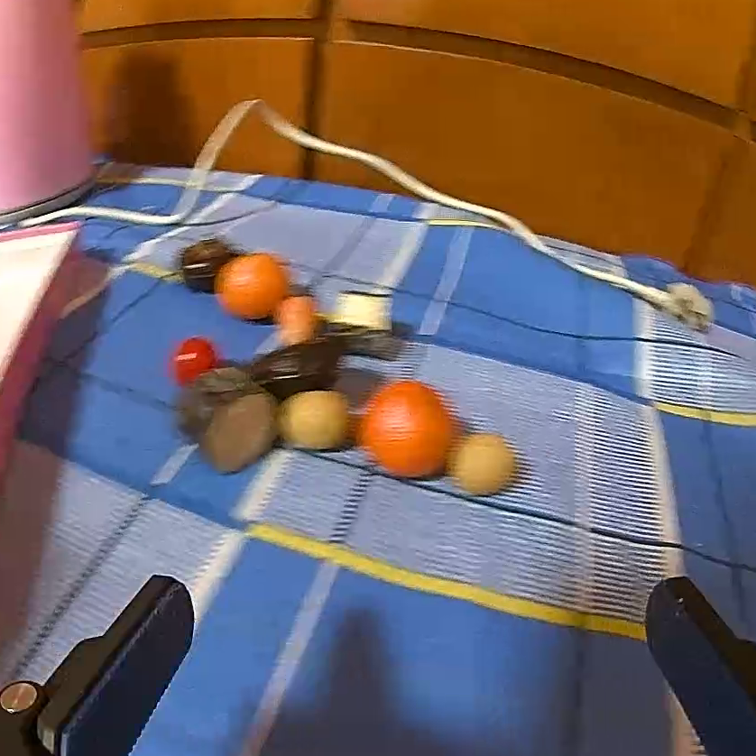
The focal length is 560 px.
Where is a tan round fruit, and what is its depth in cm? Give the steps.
Position in the image: (483, 463)
Endpoints: (449, 464), (516, 464)
Span in the image = 516 - 449 = 67 px
Physical span: about 2.7 cm
Distance = focal length * physical span / span in the image = 560 * 2.7 / 67 = 22.6 cm
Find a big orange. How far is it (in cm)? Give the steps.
Position in the image: (408, 426)
Endpoints: (392, 473), (422, 384)
Span in the image = sqrt((422 - 392)^2 + (473 - 384)^2) = 94 px
Physical span: about 3.7 cm
Distance = focal length * physical span / span in the image = 560 * 3.7 / 94 = 22.0 cm
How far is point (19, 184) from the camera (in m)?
0.354
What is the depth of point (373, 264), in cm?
37.9
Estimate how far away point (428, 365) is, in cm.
29.6
